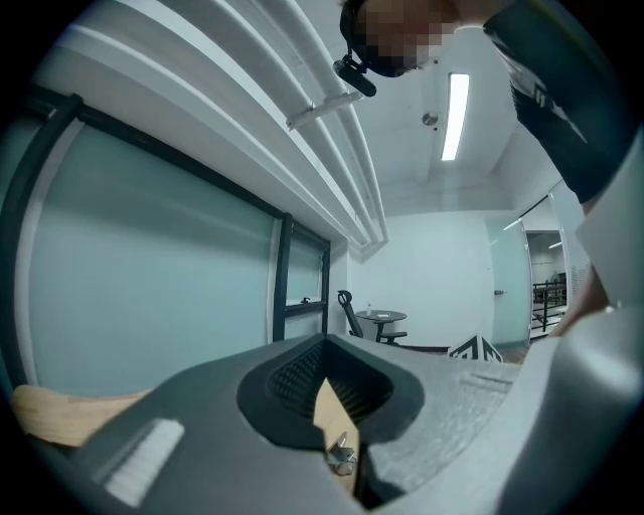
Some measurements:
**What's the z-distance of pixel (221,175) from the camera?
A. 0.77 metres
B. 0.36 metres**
A

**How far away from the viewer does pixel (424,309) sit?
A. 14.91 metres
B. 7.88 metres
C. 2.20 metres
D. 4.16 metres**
C

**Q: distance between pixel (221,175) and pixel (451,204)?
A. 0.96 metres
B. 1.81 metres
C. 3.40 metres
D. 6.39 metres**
C

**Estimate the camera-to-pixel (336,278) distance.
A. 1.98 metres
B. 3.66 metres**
A

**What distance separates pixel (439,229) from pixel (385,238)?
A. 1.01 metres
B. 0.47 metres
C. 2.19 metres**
A

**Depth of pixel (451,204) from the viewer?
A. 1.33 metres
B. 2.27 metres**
B

